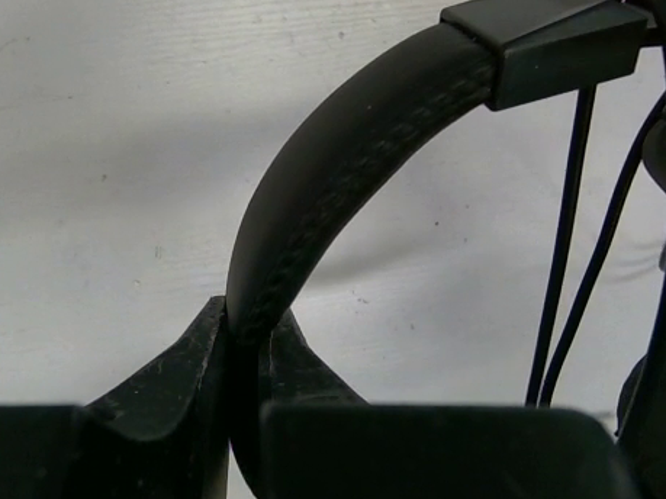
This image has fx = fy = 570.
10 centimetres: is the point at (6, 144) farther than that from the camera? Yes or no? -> Yes
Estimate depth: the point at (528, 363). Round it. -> Approximately 35 centimetres
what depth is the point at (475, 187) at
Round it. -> Approximately 31 centimetres
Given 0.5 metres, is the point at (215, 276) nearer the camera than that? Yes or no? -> Yes
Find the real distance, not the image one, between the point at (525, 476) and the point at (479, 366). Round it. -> Approximately 32 centimetres
